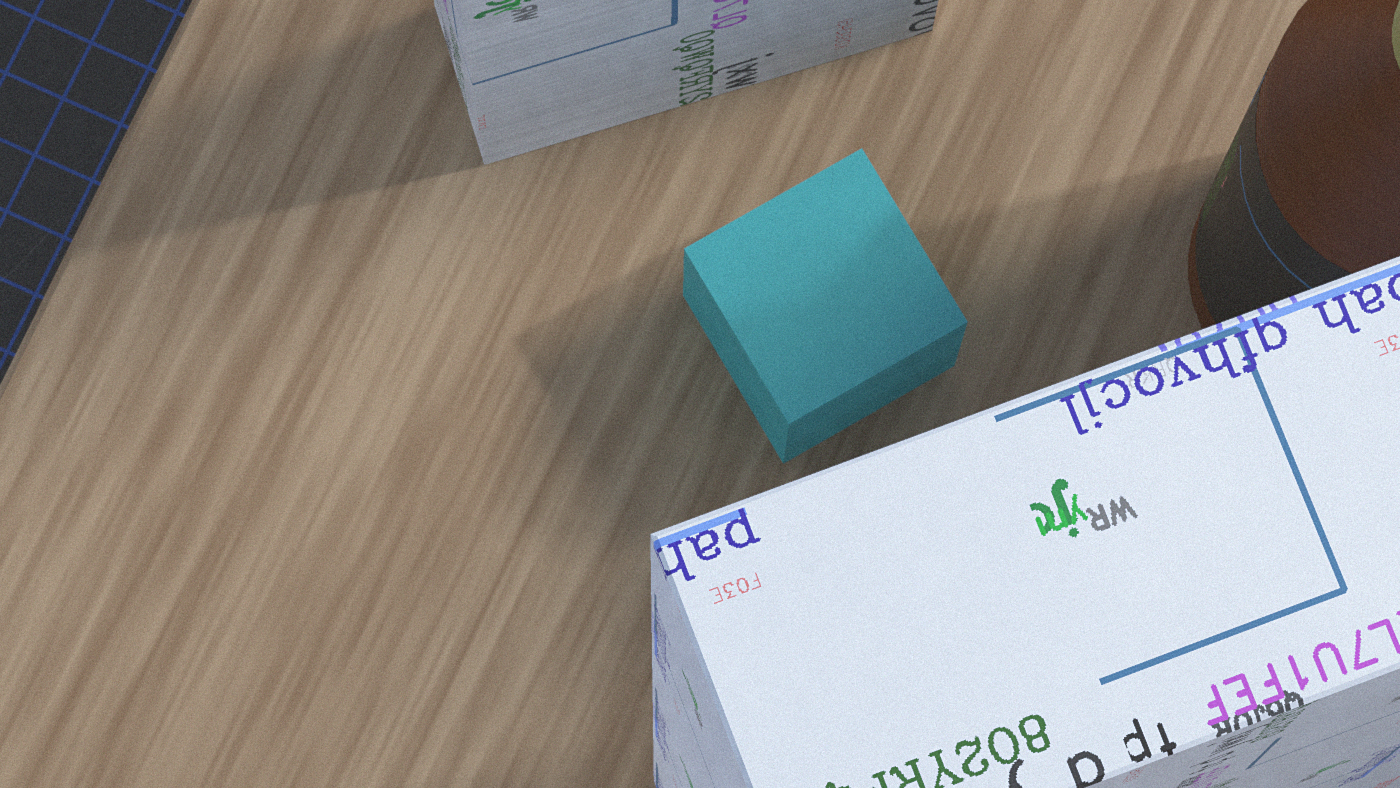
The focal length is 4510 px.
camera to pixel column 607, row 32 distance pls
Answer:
91.0 cm
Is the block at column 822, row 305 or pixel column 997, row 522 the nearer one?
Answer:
pixel column 997, row 522
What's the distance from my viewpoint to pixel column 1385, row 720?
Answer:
74.7 cm
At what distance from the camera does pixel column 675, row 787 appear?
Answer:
86.8 cm
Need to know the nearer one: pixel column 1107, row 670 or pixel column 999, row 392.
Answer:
pixel column 1107, row 670
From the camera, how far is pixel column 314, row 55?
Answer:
98.4 cm
